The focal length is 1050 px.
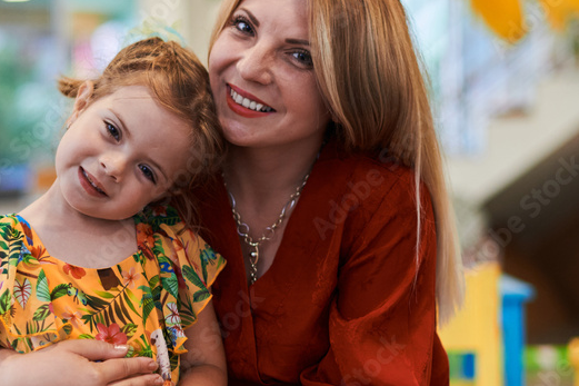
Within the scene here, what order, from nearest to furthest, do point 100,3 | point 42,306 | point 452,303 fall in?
point 42,306, point 452,303, point 100,3

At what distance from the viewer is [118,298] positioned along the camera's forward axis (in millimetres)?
1222

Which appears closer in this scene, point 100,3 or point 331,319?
point 331,319

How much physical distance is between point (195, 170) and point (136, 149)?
11 cm

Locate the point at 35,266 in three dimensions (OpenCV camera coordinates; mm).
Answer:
(-290, 84, 1189)

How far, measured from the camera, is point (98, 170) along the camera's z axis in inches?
46.9

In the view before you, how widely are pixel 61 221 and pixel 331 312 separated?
35 cm

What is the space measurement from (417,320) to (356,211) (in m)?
0.15

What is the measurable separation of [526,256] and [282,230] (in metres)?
5.46

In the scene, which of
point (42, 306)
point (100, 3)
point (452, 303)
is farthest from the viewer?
point (100, 3)

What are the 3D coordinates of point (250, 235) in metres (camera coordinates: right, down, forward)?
(-0.05, 0.06, 1.37)

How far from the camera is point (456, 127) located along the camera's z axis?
672 cm

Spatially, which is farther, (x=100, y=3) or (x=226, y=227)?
(x=100, y=3)

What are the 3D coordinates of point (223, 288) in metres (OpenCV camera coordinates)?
(-0.08, 0.12, 1.34)

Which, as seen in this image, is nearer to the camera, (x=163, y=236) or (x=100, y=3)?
(x=163, y=236)

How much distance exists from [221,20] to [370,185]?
29cm

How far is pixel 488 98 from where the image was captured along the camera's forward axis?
6.87m

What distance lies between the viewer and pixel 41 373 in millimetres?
1142

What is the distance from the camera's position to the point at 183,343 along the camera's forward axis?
4.19ft

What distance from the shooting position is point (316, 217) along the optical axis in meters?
1.33

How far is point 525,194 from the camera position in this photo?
260 inches

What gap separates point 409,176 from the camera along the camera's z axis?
4.40ft

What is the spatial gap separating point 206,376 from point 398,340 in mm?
237
